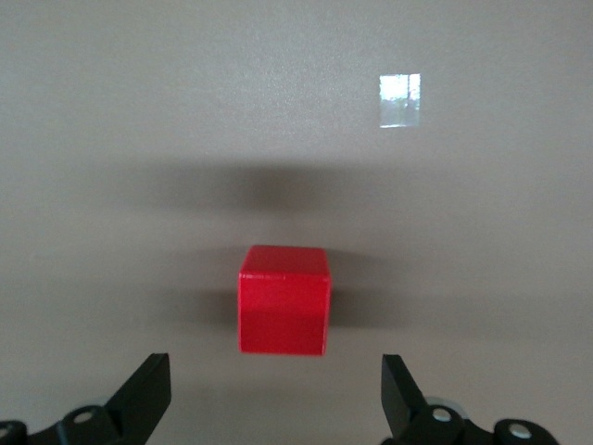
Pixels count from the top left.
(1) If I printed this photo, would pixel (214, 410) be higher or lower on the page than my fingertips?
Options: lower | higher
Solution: lower
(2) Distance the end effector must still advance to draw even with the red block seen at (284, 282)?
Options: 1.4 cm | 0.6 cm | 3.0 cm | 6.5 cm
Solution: 3.0 cm
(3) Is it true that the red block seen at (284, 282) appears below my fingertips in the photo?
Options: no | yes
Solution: no
